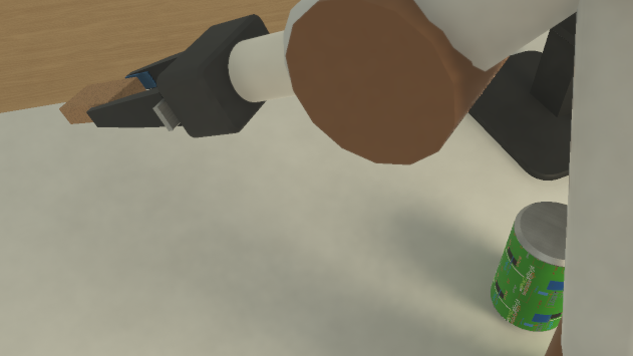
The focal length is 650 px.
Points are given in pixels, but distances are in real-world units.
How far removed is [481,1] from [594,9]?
0.050 meters

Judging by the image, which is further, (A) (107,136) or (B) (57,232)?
(A) (107,136)

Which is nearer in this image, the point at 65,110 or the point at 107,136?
the point at 65,110

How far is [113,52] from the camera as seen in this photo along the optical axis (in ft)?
6.846

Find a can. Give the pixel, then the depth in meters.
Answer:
(533,269), 0.564 meters

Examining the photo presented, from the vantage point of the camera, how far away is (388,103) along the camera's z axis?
0.365 metres

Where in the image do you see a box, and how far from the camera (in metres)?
(98, 97), 0.598 metres

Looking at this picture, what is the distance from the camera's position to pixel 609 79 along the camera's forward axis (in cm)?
29.0

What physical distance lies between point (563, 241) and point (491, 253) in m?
0.134

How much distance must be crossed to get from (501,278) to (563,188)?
0.661ft

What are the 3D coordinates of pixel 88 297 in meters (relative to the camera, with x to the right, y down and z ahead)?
(-0.226, 0.119, 0.641)

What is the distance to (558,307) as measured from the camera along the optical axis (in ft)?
1.940

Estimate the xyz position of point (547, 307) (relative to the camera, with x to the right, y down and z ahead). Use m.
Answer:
(0.207, 0.116, 0.590)

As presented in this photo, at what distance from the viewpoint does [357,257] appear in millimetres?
683

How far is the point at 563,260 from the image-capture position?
1.794 ft

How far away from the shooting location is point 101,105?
0.570m

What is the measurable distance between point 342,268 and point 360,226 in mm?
61

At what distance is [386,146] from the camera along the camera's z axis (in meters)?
0.387

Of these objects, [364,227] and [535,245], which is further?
[364,227]
